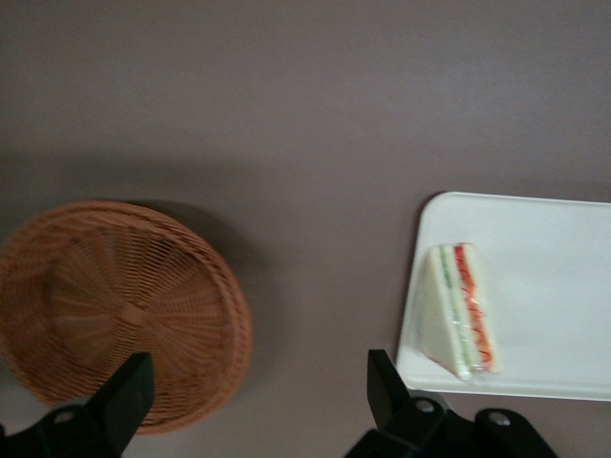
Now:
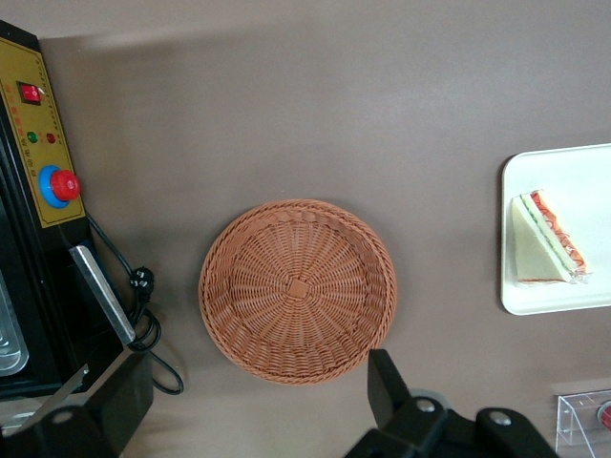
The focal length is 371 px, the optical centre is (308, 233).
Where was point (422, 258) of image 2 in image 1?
[303, 301]
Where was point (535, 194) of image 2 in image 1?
[459, 247]
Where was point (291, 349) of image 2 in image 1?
hidden
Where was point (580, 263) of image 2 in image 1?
[487, 359]
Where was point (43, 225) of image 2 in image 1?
out of view
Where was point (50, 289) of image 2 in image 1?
out of view
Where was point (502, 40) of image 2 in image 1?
[452, 30]
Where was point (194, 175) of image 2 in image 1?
[1, 141]
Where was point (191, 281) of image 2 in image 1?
out of view
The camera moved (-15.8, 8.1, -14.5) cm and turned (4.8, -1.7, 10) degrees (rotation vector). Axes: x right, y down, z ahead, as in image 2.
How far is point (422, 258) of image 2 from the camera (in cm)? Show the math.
Same point in image 1: (303, 301)
Lens distortion: small
With the camera's turn undone = (303, 301) rotated by (-4.8, 1.7, -10) degrees = (329, 332)
Disparity in x = 329 - 422 = -93 px
Pixels from centre = 329 - 308 = 21 px
Depth = (focal length * move right - pixels from centre * move ahead) / disparity = (371 * (-15.8) - 21 * (-14.5)) / (-93) = (-5861.8 - (-304.5)) / (-93) = -5557.3 / (-93) = 59.8 cm
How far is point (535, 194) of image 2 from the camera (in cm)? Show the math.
Same point in image 1: (459, 247)
Lens distortion: small
With the camera's turn undone = (459, 247) rotated by (-4.8, 1.7, -10) degrees = (475, 251)
Disparity in x = 475 - 535 = -60 px
Pixels from centre = 475 - 308 = 167 px
Depth = (focal length * move right - pixels from centre * move ahead) / disparity = (371 * (-15.8) - 167 * (-14.5)) / (-60) = (-5861.8 - (-2421.5)) / (-60) = -3440.3 / (-60) = 57.3 cm
